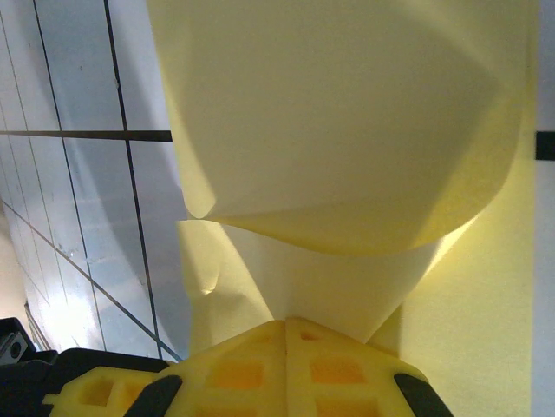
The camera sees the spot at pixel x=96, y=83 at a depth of 15.4 cm.
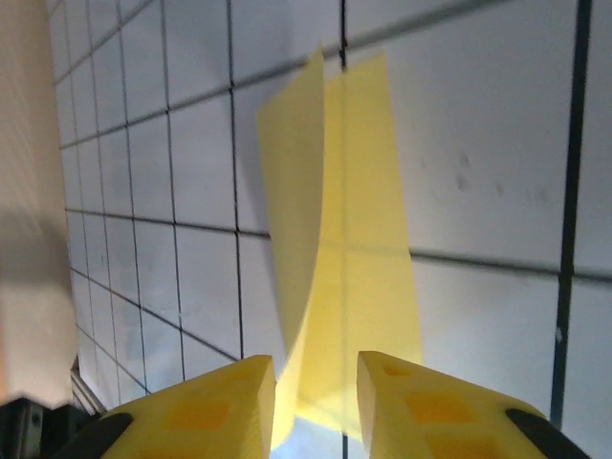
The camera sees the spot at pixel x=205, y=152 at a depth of 29.3 cm.
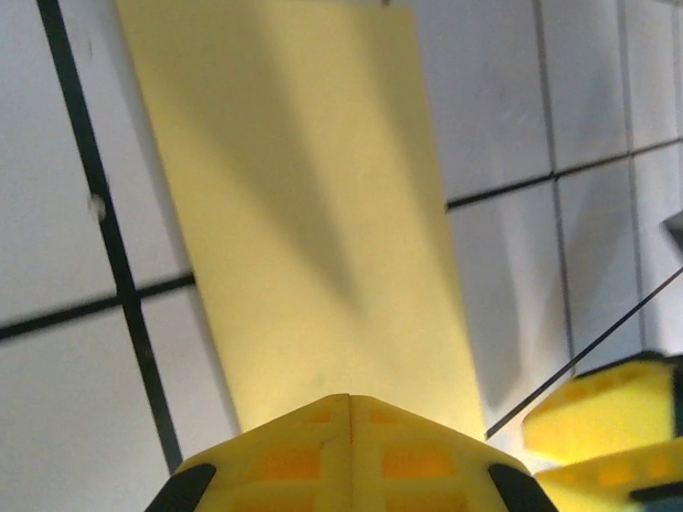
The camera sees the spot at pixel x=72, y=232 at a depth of 9.2 cm.
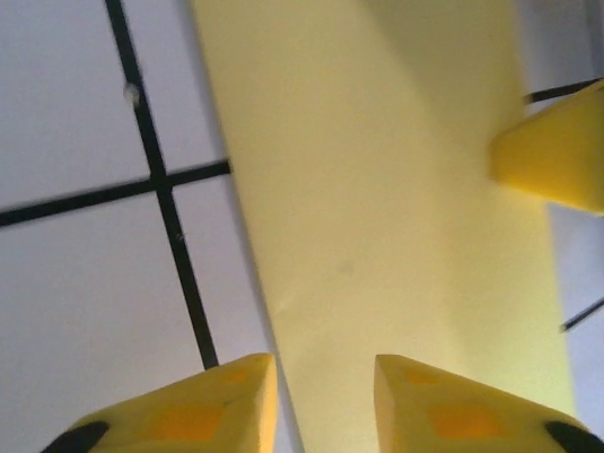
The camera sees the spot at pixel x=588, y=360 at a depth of 20.2 cm.
